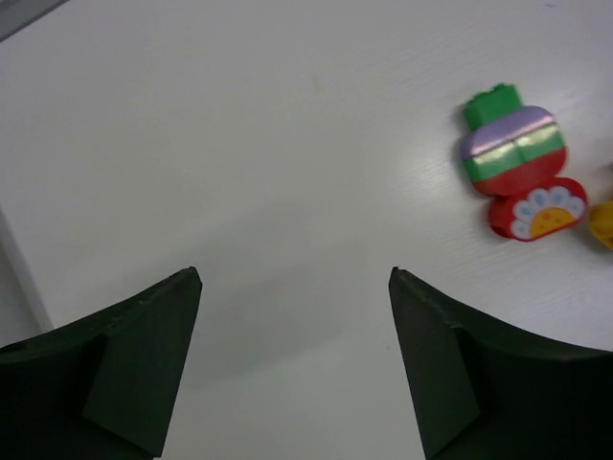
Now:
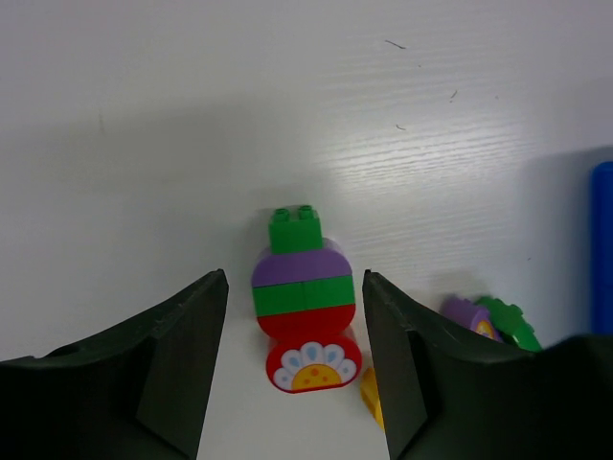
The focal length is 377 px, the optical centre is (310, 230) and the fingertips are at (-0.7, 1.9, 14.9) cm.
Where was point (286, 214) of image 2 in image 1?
[477, 99]
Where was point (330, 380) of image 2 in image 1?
[563, 221]
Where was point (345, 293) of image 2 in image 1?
[554, 138]
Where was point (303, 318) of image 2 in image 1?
[522, 171]
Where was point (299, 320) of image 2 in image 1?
[519, 173]
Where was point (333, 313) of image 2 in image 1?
[550, 158]
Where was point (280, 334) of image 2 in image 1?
[505, 191]
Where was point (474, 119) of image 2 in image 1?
out of view
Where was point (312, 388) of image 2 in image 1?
[549, 231]
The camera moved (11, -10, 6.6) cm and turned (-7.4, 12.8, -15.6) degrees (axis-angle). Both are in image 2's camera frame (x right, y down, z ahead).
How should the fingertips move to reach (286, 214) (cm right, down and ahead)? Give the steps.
Same point in image 1: (477, 99)
Lens distortion: small
With the camera's turn undone = (477, 99) rotated by (7.4, -12.8, 15.6) degrees = (423, 93)
Disparity in x = 423 - 286 = 137 px
Pixels from centre = 423 - 310 = 113 px
Depth = (focal length * move right - pixels from centre * move ahead) / disparity = (377 * 11 - 113 * 6.6) / 137 = (4147 - 745.8) / 137 = 3401.2 / 137 = 24.8 cm
Right of the camera = (x - centre x) * depth / focal length = (286 - 310) * 24.8 / 377 = -1.6 cm
Down from the camera = (y - centre y) * depth / focal length = (214 - 230) * 24.8 / 377 = -1.1 cm
Offset = (right, down, depth) - fingertips = (-1.6, -1.1, 24.8) - (-0.7, 1.9, 14.9) = (-0.9, -3.0, 9.9) cm
Would closing now pinch that exact spot? no
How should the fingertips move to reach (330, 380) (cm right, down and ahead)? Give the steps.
Same point in image 1: (563, 221)
Lens distortion: small
With the camera's turn undone = (563, 221) rotated by (7.4, -12.8, 15.6) degrees = (456, 227)
Disparity in y = 227 - 380 = -153 px
Pixels from centre = 227 - 230 = -3 px
Depth = (focal length * move down - pixels from centre * move ahead) / disparity = (377 * (-10) - (-3) * 6.6) / (-153) = (-3770 - (-19.8)) / (-153) = -3750.2 / (-153) = 24.5 cm
Right of the camera ≈ 1.4 cm
Down from the camera ≈ 9.9 cm
Offset = (right, down, depth) - fingertips = (1.4, 9.9, 24.5) - (-0.7, 1.9, 14.9) = (2.1, 8.0, 9.6) cm
Would closing now pinch that exact spot? no
